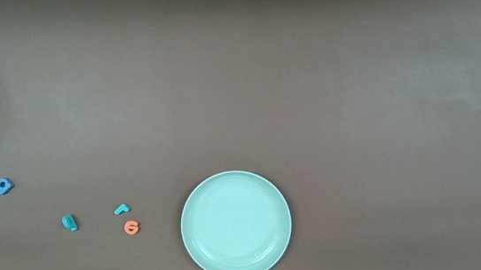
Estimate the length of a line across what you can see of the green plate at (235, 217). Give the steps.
Real span ≈ 19.7 cm
Edges: (181, 225), (290, 225)
Span in pixels = 290 − 181 = 109 px
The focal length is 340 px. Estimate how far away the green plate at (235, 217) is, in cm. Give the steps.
Depth = focal length × real span ÷ span in pixels = 340 × 19.7 ÷ 109 = 61.4 cm
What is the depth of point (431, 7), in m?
0.612
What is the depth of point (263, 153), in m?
0.631
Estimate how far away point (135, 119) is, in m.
0.627
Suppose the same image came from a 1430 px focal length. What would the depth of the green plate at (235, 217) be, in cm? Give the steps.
Depth = focal length × real span ÷ span in pixels = 1430 × 19.7 ÷ 109 = 258.4 cm
